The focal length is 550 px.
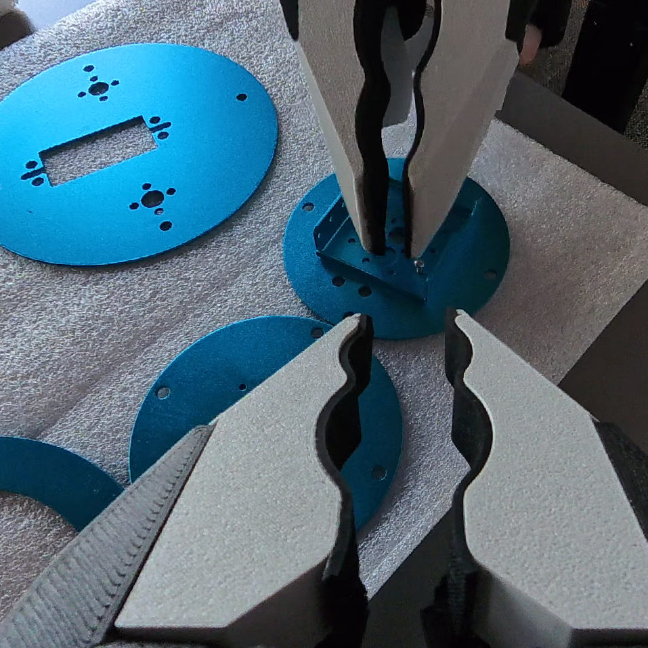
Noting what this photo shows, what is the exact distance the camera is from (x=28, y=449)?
17.3cm

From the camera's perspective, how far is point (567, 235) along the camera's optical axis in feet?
0.623

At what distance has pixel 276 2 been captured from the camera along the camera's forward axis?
28.0cm

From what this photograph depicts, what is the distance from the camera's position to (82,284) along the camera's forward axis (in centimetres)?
20.6

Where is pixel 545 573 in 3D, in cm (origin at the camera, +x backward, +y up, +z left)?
(-6.3, -3.2, -2.8)

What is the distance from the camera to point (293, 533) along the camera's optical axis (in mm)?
75

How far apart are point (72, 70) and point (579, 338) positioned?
0.786 ft

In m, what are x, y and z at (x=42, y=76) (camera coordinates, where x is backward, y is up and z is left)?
(-0.265, 0.104, 0.115)

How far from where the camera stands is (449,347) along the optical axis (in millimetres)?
123

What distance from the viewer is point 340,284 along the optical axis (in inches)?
7.50

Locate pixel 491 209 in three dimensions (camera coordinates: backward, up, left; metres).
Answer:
(-0.197, 0.042, -0.063)

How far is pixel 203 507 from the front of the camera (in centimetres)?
8.1

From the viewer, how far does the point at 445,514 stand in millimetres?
148
